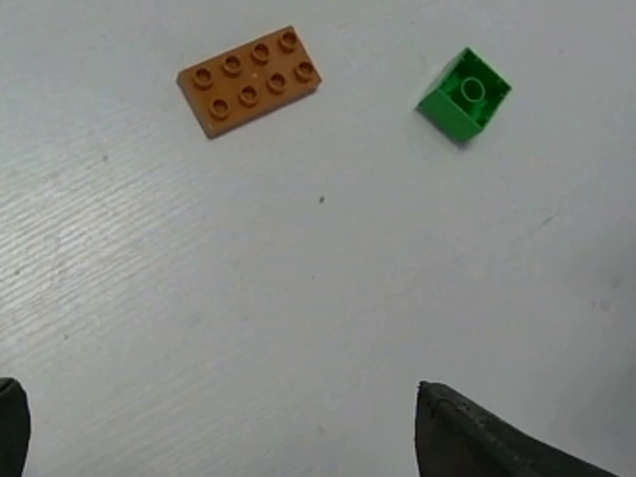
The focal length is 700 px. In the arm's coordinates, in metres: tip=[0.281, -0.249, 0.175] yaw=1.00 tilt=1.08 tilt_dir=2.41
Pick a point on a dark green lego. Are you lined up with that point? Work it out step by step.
Dark green lego: at (467, 95)
Where the gripper would land if lowered vertically: (125, 419)
Gap right in the picture ~ 0.166 m
Gap up in the picture ~ 0.166 m
Picture right, in the arm's axes = (cos(yaw), sin(yaw)) = (cos(1.00), sin(1.00)) = (0.540, 0.841)
Picture up, in the arm's axes = (-sin(yaw), cos(yaw)) = (-0.841, 0.540)
Move = gap right * picture right + gap up * picture up = 0.166 * (0.540, 0.841) + 0.166 * (-0.841, 0.540) = (-0.050, 0.229) m
Goal = tip + move = (0.281, -0.249) + (-0.050, 0.229) = (0.231, -0.020) m
Distance to move = sqrt((-0.050)**2 + 0.229**2) = 0.234 m
Lined up (within 0.02 m)? 0.234 >= 0.02, so no
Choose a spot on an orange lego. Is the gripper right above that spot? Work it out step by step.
Orange lego: at (266, 73)
Where the gripper would land if lowered vertically: (125, 419)
Gap right in the picture ~ 0.059 m
Gap up in the picture ~ 0.163 m
Picture right, in the arm's axes = (cos(yaw), sin(yaw)) = (cos(1.00), sin(1.00)) = (0.540, 0.841)
Picture up, in the arm's axes = (-sin(yaw), cos(yaw)) = (-0.841, 0.540)
Move = gap right * picture right + gap up * picture up = 0.059 * (0.540, 0.841) + 0.163 * (-0.841, 0.540) = (-0.105, 0.138) m
Goal = tip + move = (0.281, -0.249) + (-0.105, 0.138) = (0.176, -0.111) m
Distance to move = sqrt((-0.105)**2 + 0.138**2) = 0.173 m
Lined up (within 0.02 m)? 0.173 >= 0.02, so no
